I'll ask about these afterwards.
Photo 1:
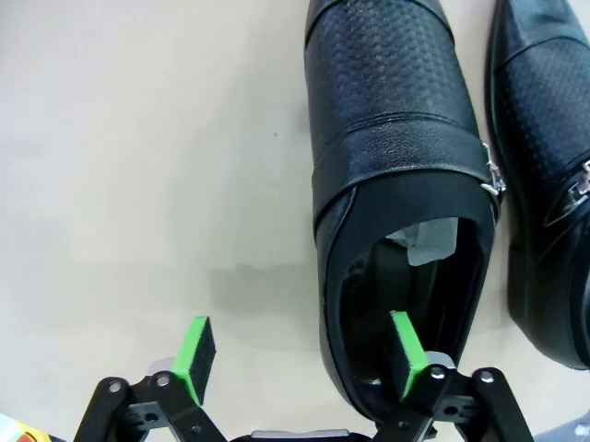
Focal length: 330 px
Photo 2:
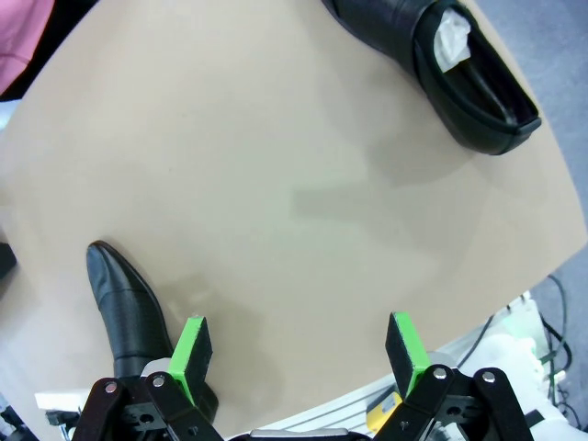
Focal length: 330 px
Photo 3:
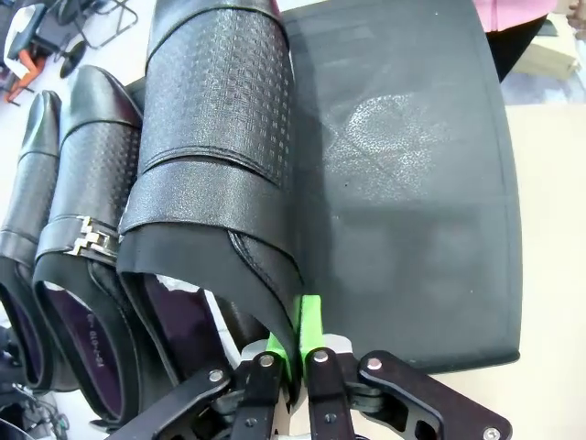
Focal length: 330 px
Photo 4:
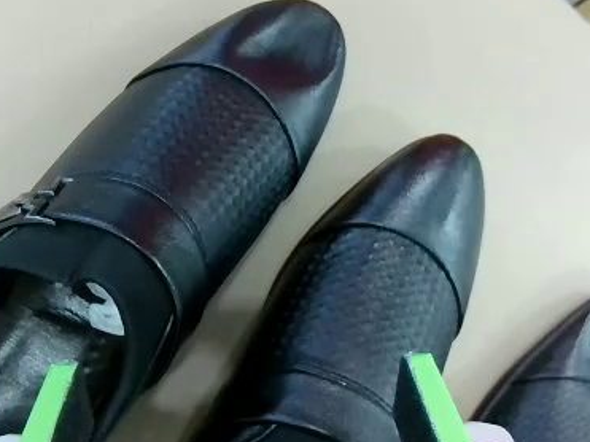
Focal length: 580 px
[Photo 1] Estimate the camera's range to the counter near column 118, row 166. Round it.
~19 cm

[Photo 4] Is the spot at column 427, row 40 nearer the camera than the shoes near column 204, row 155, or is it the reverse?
the shoes near column 204, row 155

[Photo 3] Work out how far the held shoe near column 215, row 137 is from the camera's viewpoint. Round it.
~12 cm

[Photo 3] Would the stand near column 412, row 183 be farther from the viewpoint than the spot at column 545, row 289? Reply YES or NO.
NO

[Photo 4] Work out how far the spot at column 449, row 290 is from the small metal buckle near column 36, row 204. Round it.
~17 cm

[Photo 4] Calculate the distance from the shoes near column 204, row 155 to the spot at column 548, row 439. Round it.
~20 cm

